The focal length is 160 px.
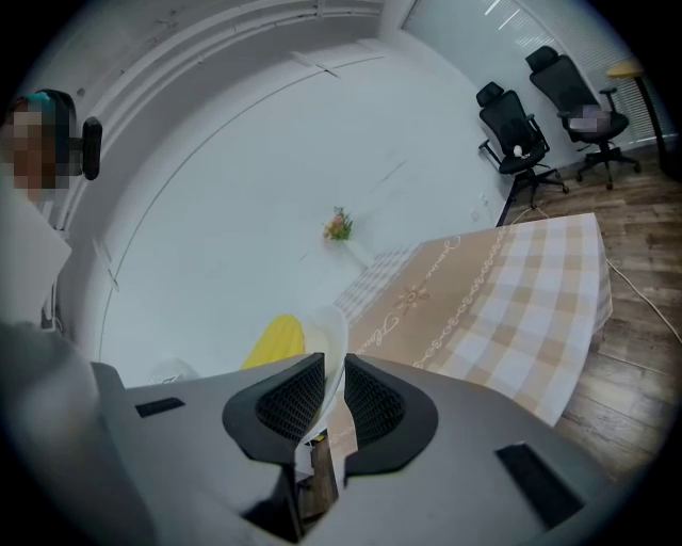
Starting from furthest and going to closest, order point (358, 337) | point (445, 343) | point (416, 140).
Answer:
point (416, 140) → point (358, 337) → point (445, 343)

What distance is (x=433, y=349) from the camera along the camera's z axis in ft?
0.789

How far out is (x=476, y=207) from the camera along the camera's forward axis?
1.090 meters

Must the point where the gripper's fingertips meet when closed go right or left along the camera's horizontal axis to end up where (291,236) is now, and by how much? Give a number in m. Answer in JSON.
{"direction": "left", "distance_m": 0.258}

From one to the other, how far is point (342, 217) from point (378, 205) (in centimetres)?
31.2

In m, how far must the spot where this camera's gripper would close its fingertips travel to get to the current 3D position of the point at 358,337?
0.381

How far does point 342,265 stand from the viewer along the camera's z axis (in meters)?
0.926

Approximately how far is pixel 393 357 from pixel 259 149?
123.5 centimetres

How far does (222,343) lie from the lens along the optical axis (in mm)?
844

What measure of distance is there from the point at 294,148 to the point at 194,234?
2.663 ft

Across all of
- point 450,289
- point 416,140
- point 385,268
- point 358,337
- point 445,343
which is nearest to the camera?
point 445,343

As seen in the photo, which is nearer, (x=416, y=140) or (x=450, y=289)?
(x=450, y=289)

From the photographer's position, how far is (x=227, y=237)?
816 millimetres

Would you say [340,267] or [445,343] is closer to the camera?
[445,343]

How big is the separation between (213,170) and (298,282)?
91.6cm

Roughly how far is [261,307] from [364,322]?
649 millimetres

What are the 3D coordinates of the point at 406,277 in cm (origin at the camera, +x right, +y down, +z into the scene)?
(22.1, 1.5, 50.2)

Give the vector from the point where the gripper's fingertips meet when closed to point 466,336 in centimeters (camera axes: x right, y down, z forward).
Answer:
(20.9, 4.7, 10.0)

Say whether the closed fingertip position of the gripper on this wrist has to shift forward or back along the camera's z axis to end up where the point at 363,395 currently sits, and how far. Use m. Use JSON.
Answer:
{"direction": "back", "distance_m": 0.026}

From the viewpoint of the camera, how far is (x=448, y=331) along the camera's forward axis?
24.3 cm

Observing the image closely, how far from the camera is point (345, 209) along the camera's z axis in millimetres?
910

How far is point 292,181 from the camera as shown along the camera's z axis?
2.800 feet

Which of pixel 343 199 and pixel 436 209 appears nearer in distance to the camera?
pixel 343 199

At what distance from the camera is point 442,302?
0.303m

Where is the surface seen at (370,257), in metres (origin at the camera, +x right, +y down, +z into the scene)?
(0.180, -0.089, 0.904)

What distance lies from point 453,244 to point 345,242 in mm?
549

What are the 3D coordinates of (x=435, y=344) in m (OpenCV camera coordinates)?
(0.169, 0.125, 0.244)
